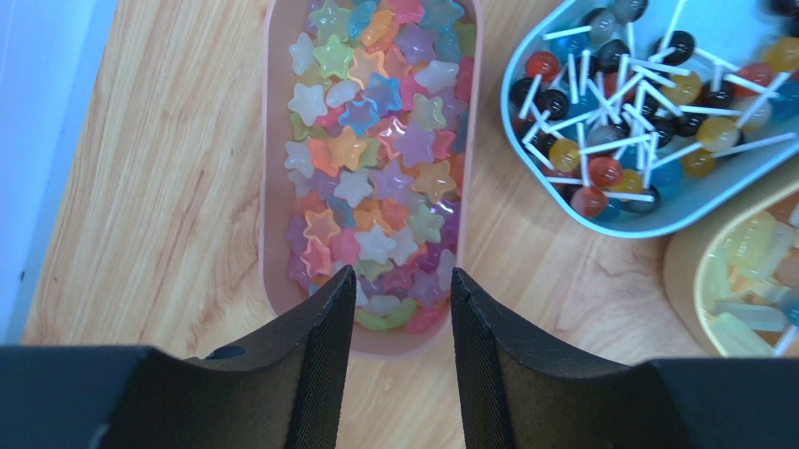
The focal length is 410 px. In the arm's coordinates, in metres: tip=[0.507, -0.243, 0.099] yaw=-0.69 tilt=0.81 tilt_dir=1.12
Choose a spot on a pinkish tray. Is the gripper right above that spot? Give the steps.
Pinkish tray: pixel (389, 345)
Where the gripper would land: (433, 254)
Offset right in the picture ≈ -0.020 m
Offset up in the picture ≈ -0.048 m
Picture right, in the arm's axes = (cos(yaw), sin(yaw)) = (cos(-0.69), sin(-0.69)) = (0.771, -0.637)
Picture up, in the arm's axes = (-sin(yaw), cos(yaw)) = (0.637, 0.771)
Move = offset right × picture right + offset up × picture up = -0.020 × (0.771, -0.637) + (-0.048) × (0.637, 0.771) = (-0.046, -0.024) m
Goal = tip + move = (0.507, -0.243) + (-0.046, -0.024) = (0.461, -0.267) m
Distance to move = √((-0.046)² + (-0.024)²) = 0.052 m
Lined up (within 0.02 m)? 0.052 ≥ 0.02, so no
